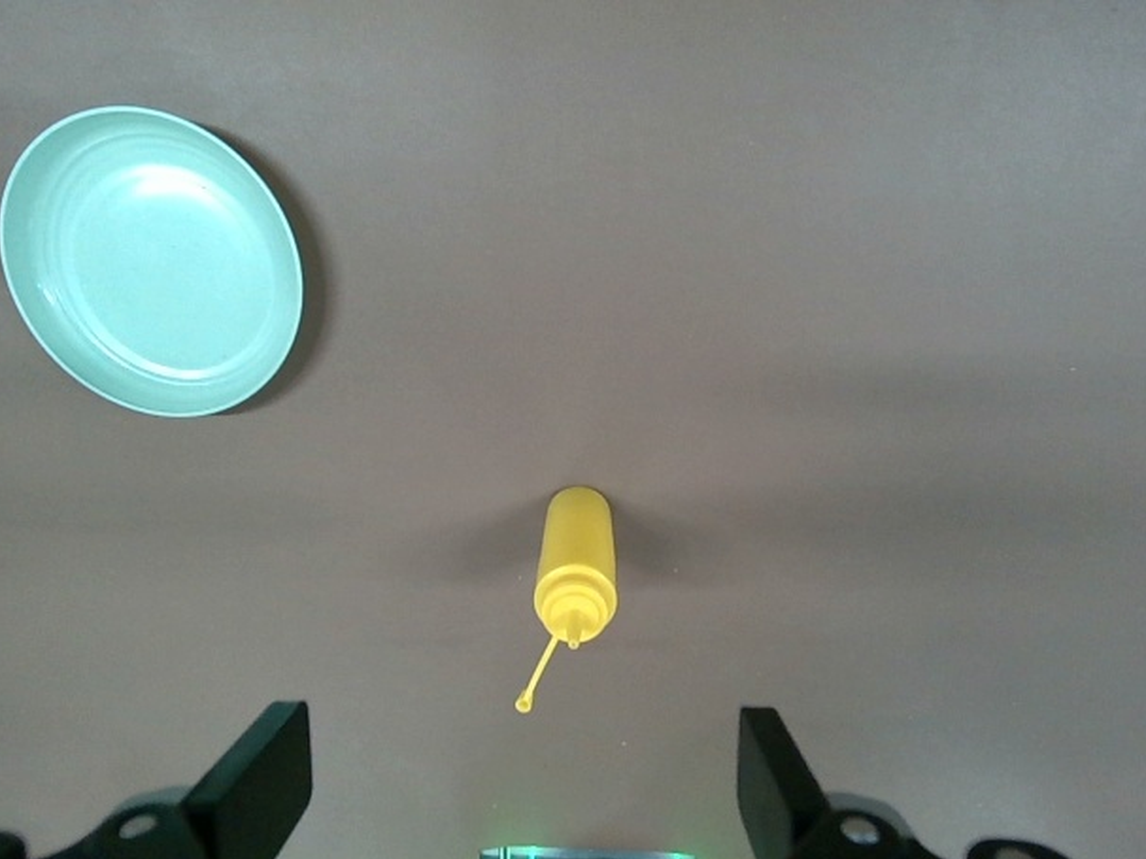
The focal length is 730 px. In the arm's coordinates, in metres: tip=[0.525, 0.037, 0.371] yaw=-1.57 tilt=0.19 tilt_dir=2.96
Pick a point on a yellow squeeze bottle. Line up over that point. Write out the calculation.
Yellow squeeze bottle: at (576, 574)
Where the gripper would land: (575, 384)
Offset right in the image ~ 0.004 m
Offset up in the image ~ -0.081 m
Image right, in the arm's axes = (cos(yaw), sin(yaw)) = (cos(-1.57), sin(-1.57)) = (0.001, -1.000)
Image up, in the arm's axes = (-sin(yaw), cos(yaw)) = (1.000, 0.001)
Move = offset right * image right + offset up * image up = 0.004 * (0.001, -1.000) + (-0.081) * (1.000, 0.001) = (-0.081, -0.004) m
Goal = tip + move = (0.525, 0.037) + (-0.081, -0.004) = (0.444, 0.033) m
Length of the move = sqrt((-0.081)**2 + (-0.004)**2) = 0.081 m
Lined up to begin with (within 0.02 m)? 0.081 >= 0.02, so no
